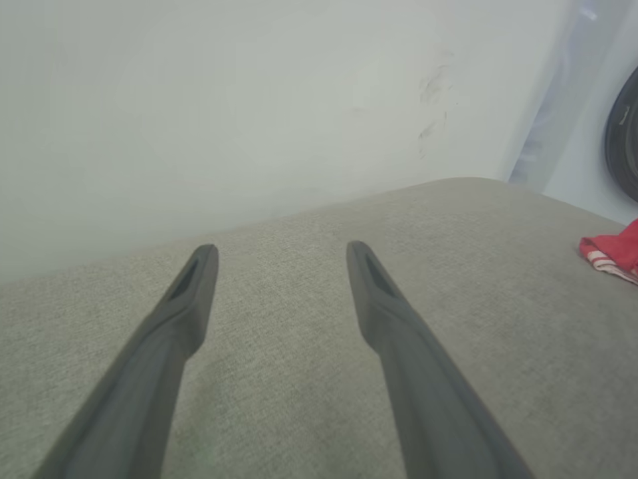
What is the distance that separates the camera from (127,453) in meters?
0.05

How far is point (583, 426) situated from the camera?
16.0 centimetres

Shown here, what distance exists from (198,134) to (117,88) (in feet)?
0.33

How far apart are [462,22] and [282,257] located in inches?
23.45

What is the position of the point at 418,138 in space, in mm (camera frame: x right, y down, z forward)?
(199, -204, 664)

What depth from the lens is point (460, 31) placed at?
59.1 cm

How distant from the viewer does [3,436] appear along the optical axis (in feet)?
0.40

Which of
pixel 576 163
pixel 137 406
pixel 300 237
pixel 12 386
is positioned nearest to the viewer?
pixel 137 406

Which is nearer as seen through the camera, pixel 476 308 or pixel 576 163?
pixel 476 308

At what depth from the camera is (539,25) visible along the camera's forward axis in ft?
2.38

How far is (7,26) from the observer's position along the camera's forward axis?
24.7cm

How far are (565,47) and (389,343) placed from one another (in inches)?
43.39

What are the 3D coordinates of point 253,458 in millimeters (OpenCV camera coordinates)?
(-26, 87, 130)

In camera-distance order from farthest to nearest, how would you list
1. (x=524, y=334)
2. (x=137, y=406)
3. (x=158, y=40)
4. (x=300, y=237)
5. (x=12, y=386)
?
(x=158, y=40)
(x=300, y=237)
(x=524, y=334)
(x=12, y=386)
(x=137, y=406)

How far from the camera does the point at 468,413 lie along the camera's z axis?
0.198 feet

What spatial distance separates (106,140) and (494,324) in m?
0.40

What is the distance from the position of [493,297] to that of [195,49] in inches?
15.02

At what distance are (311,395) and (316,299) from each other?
2.75 inches

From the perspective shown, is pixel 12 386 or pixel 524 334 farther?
pixel 524 334

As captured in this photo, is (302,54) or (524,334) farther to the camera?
(302,54)

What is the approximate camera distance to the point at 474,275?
260 millimetres

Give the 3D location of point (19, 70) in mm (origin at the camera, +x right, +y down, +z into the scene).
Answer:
(-273, -154, 266)

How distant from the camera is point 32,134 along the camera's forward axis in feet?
0.96
